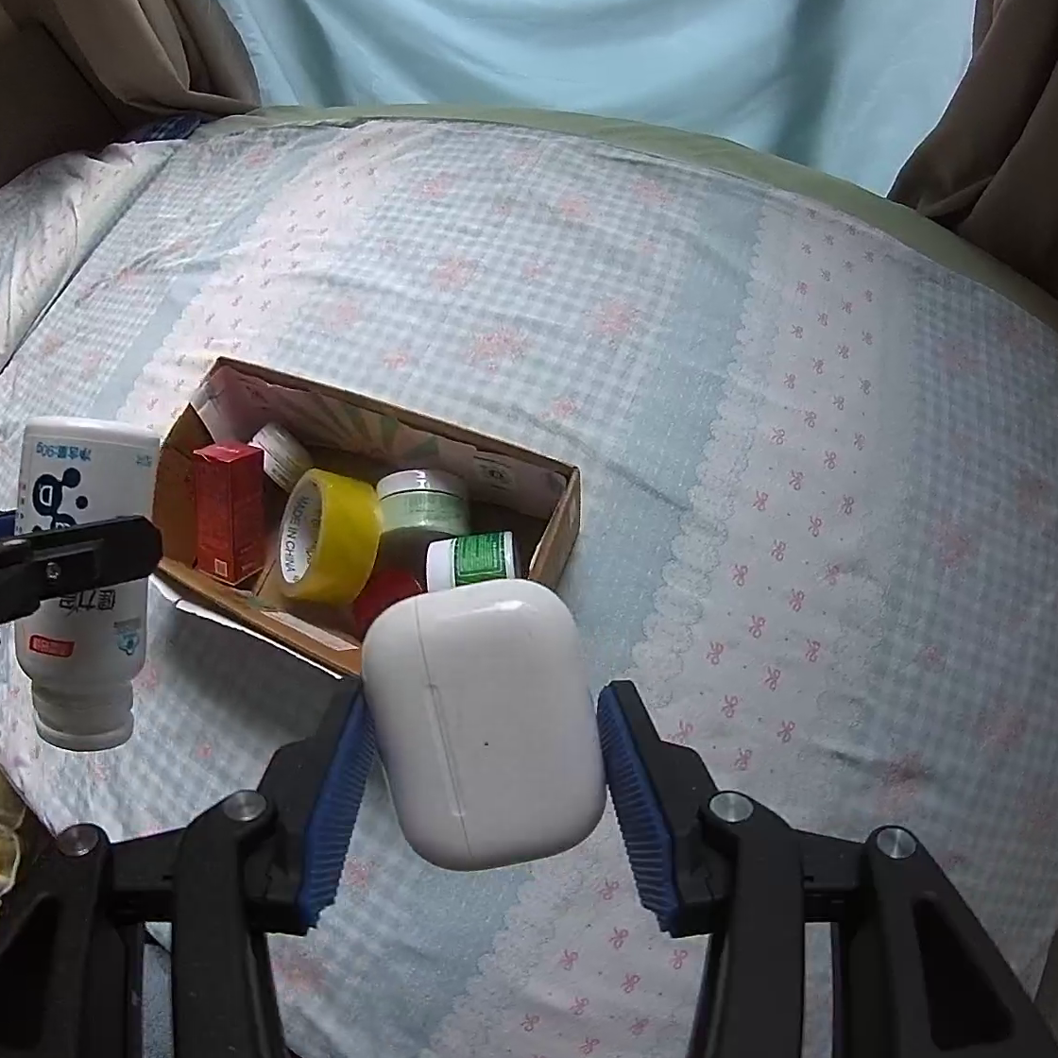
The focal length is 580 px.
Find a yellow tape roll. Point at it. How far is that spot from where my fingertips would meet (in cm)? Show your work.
Where the fingertips would meet: pixel (486, 710), depth ≈ 12.9 cm
Yellow tape roll: pixel (331, 522), depth ≈ 37.5 cm
Ahead = object depth − fingertip depth = 37.5 − 12.9 = 24.6 cm
Right of the fingertips ≈ -10.1 cm
Down from the fingertips ≈ -5.5 cm
Total distance = √(ahead² + right² + down²) = √(24.6² + (-10.1)² + (-5.5)²) = 27.2 cm
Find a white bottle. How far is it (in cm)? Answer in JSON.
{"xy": [79, 646], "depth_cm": 14.9}
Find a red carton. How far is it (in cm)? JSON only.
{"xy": [226, 471], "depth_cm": 39.4}
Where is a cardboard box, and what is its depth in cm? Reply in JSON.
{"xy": [525, 493], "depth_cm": 40.1}
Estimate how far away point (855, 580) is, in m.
0.375
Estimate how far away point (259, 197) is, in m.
0.652
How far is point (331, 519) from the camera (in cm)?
37.6
